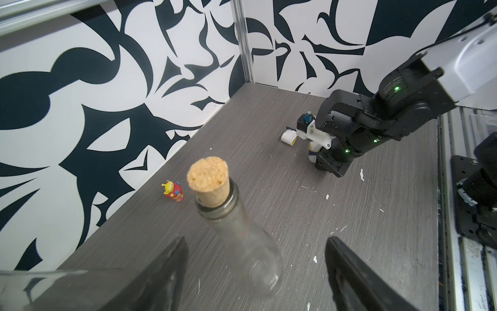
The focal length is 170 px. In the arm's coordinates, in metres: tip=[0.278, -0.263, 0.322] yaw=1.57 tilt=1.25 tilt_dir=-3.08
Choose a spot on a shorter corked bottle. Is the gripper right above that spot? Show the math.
Shorter corked bottle: pixel (207, 180)
Going straight down, the gripper lands at: (283, 304)
Error right in the picture ≈ -0.018 m
Error up in the picture ≈ 0.021 m
Picture right, in the arm's axes = (cos(yaw), sin(yaw)) = (cos(1.57), sin(1.57)) = (0.001, 1.000)
Picture up, in the arm's axes = (-sin(yaw), cos(yaw)) = (-1.000, 0.001)
Move = error right × picture right + error up × picture up = -0.018 × (0.001, 1.000) + 0.021 × (-1.000, 0.001) = (-0.021, -0.018) m
Target = tip + move = (0.278, -0.263) + (-0.021, -0.018) = (0.257, -0.281) m
Distance to move = √((-0.021)² + (-0.018)²) = 0.028 m
Lined up (within 0.02 m)? 0.028 ≥ 0.02, so no
